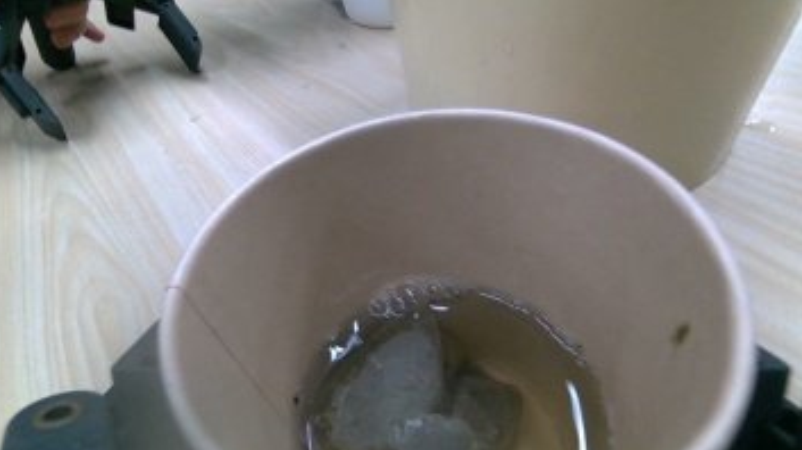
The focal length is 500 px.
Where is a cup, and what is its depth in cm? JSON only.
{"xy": [646, 69], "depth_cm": 14.5}
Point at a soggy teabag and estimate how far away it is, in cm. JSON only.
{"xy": [412, 417], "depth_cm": 8.3}
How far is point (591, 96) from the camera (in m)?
0.152
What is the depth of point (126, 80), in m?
0.341
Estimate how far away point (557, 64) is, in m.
0.147
